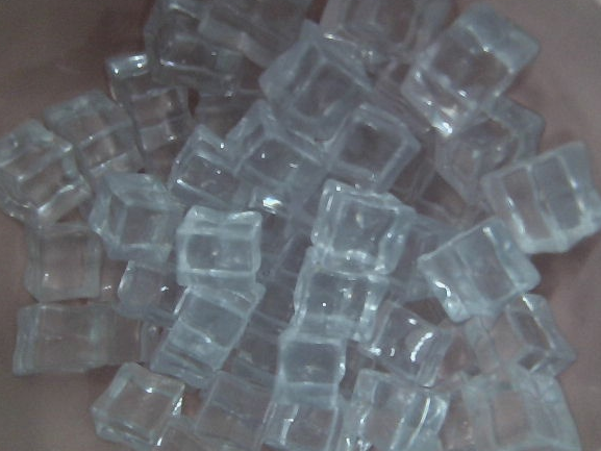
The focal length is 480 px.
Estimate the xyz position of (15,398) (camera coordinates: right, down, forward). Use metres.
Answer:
(-0.095, 0.058, 0.163)

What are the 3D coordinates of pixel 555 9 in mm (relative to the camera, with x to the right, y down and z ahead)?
(51, -43, 96)

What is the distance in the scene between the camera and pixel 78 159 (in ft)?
0.533

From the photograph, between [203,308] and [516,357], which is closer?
[516,357]

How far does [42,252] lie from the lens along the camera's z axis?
16.7 centimetres

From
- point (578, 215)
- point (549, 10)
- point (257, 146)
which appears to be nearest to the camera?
point (549, 10)

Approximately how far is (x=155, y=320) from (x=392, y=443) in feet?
0.298

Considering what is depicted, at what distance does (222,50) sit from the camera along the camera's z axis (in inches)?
5.97

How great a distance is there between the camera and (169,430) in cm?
17.6

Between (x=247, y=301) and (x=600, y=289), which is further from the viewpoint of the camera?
(x=247, y=301)

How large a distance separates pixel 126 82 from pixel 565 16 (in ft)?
0.423

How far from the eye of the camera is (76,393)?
177mm

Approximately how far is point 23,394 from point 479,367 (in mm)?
153

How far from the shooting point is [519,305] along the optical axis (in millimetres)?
151

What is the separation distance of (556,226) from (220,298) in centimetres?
10.4

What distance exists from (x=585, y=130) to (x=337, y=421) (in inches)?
4.65

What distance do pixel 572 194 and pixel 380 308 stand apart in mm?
67

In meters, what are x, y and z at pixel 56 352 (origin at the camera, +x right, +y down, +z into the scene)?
(-0.085, 0.044, 0.170)

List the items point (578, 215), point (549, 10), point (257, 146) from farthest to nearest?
point (257, 146) → point (578, 215) → point (549, 10)

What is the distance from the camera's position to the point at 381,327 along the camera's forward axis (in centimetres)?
16.1

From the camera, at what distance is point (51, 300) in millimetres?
171

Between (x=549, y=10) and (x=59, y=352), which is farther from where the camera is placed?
(x=59, y=352)

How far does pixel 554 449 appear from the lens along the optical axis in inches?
5.18
